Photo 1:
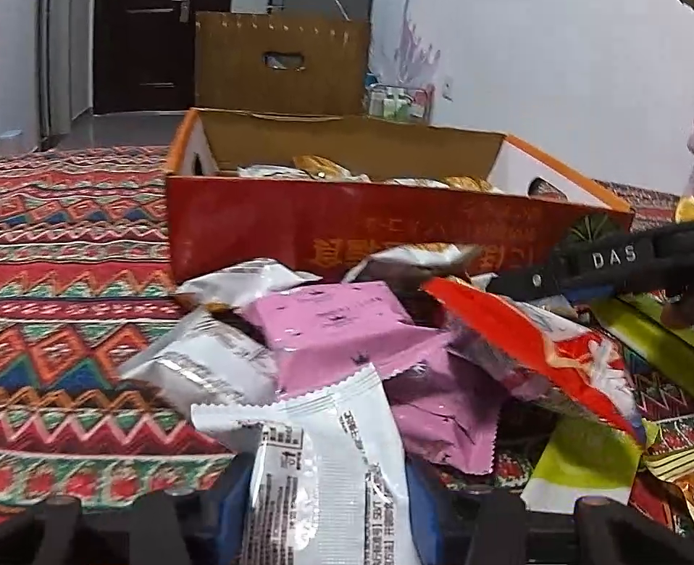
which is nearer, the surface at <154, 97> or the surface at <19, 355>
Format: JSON {"result": "surface at <19, 355>"}
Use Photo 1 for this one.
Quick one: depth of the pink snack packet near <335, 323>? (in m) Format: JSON {"result_m": 0.23}
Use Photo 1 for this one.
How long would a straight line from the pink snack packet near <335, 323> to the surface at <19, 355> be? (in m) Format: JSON {"result_m": 0.17}
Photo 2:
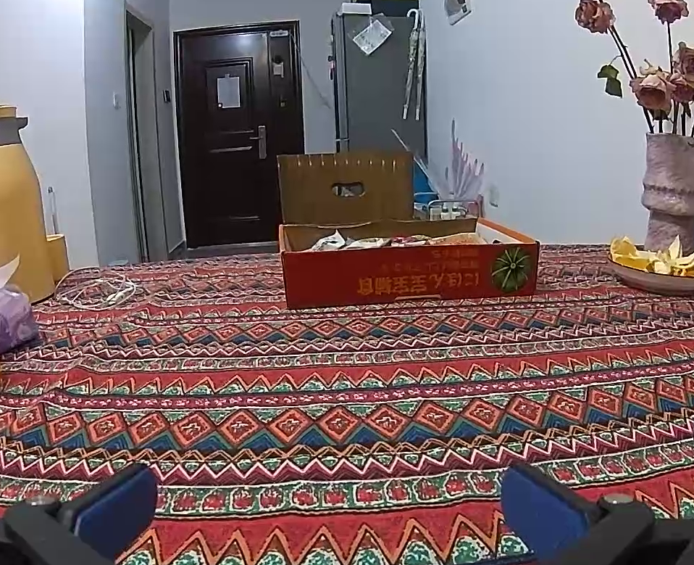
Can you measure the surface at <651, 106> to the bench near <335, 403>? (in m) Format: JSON {"result_m": 0.72}
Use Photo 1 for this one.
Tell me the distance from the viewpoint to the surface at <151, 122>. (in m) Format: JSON {"result_m": 4.03}
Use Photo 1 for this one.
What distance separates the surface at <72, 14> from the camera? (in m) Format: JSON {"result_m": 3.43}
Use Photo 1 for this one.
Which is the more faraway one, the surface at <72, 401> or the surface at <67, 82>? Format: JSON {"result": "surface at <67, 82>"}
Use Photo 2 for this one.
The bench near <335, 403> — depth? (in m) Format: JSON {"result_m": 0.41}
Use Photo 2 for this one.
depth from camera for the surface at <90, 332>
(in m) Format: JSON {"result_m": 0.59}
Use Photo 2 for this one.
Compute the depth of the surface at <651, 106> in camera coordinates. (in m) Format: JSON {"result_m": 0.75}
